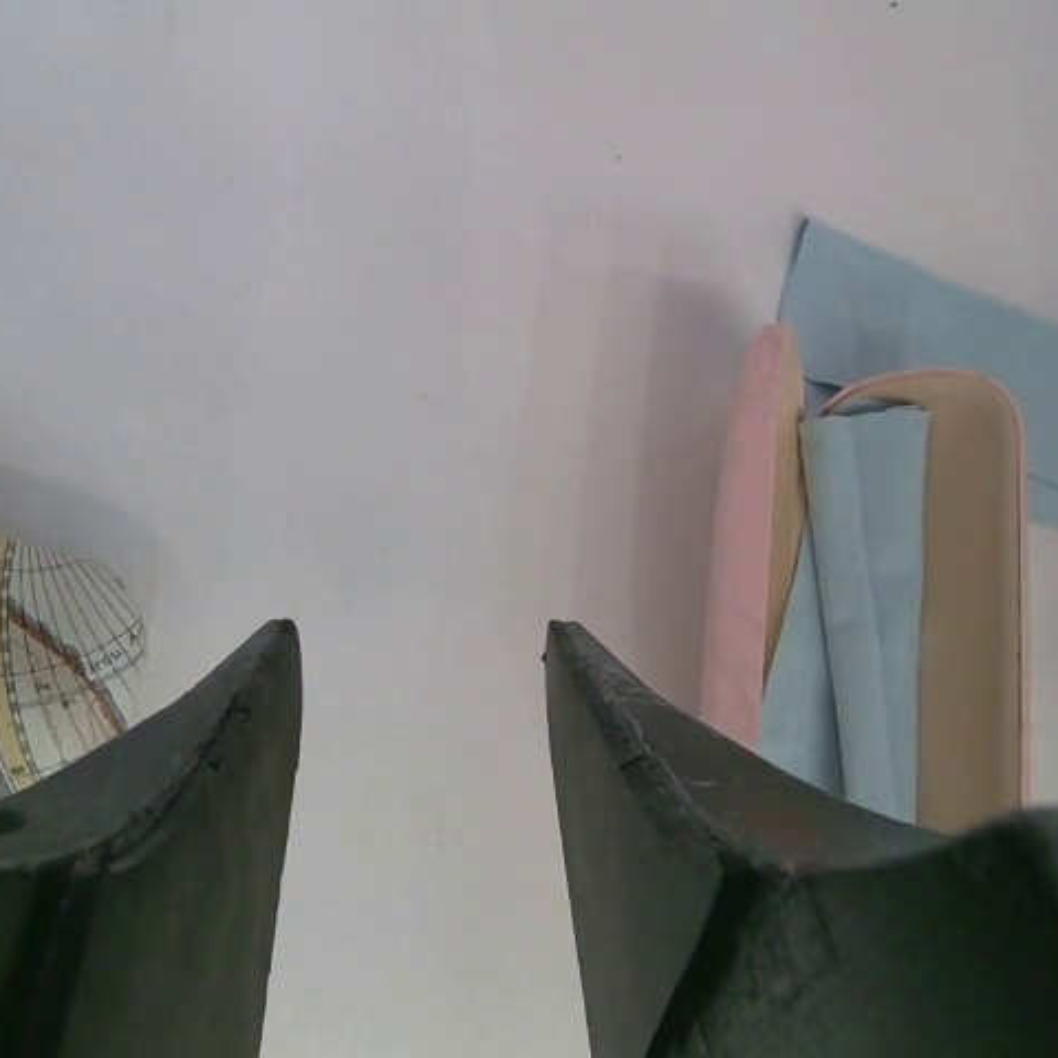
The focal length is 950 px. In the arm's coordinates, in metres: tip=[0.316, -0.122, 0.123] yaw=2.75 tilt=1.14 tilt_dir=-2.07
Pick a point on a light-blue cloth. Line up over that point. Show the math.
Light-blue cloth: at (838, 728)
Spot straight below the gripper: (328, 700)
Error right in the image ~ 0.143 m
Error up in the image ~ -0.008 m
Image right, in the arm's axes = (cos(yaw), sin(yaw)) = (cos(2.75), sin(2.75)) = (-0.924, 0.382)
Image up, in the arm's axes = (-sin(yaw), cos(yaw)) = (-0.382, -0.924)
Move = error right * image right + error up * image up = 0.143 * (-0.924, 0.382) + (-0.008) * (-0.382, -0.924) = (-0.129, 0.062) m
Goal = tip + move = (0.316, -0.122) + (-0.129, 0.062) = (0.187, -0.060) m
Distance to move = sqrt((-0.129)**2 + 0.062**2) = 0.143 m
Lined up before the move (within 0.02 m)? 0.143 >= 0.02, so no
